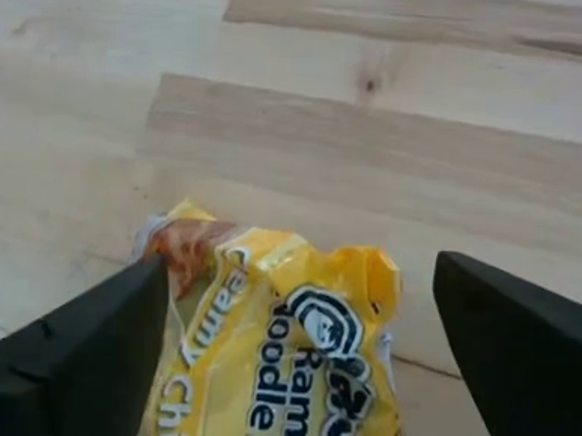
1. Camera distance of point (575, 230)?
I'd estimate 7.1 in.
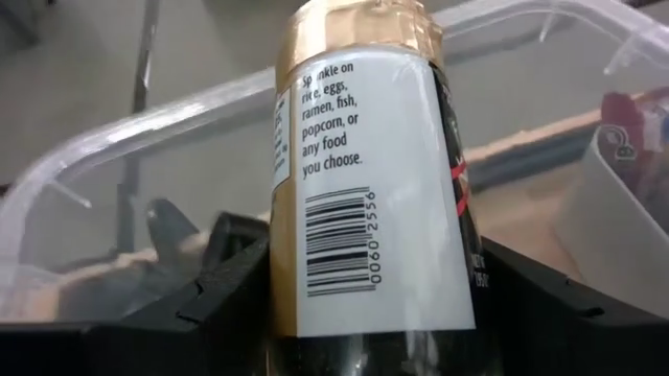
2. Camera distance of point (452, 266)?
I'd estimate 2.9 in.
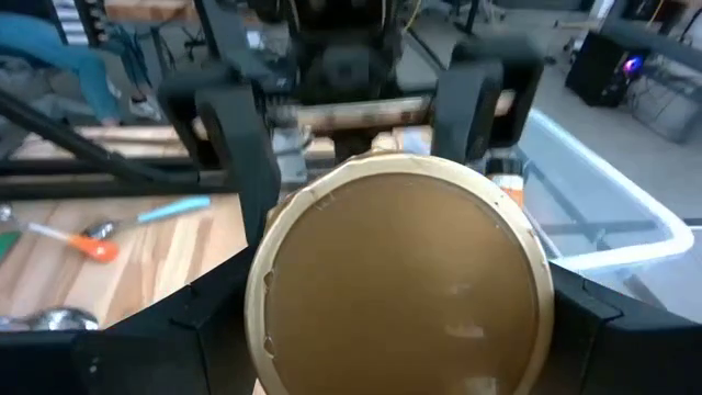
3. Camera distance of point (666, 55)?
I'd estimate 100.3 in.
